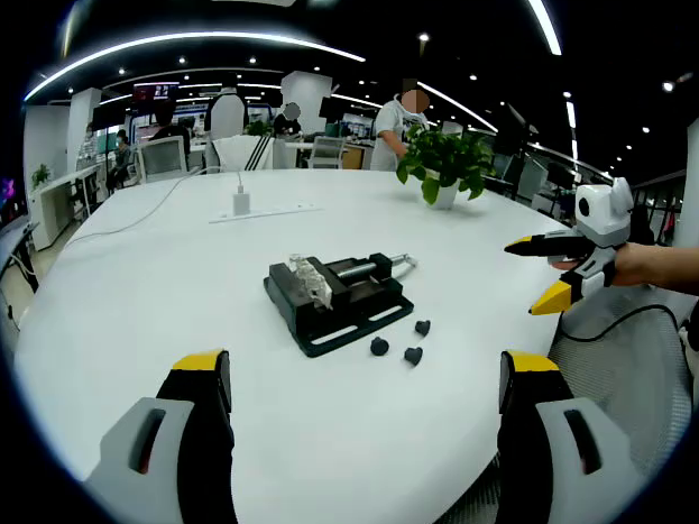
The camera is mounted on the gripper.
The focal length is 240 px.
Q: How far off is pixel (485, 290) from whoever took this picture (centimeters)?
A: 35.4 cm
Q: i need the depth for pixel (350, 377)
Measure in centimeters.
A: 19.9 cm
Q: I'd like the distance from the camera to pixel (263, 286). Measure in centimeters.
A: 29.6 cm
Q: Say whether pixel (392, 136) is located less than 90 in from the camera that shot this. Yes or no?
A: Yes
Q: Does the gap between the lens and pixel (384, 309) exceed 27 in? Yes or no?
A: No
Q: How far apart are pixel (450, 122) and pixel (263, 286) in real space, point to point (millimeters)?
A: 6704 mm
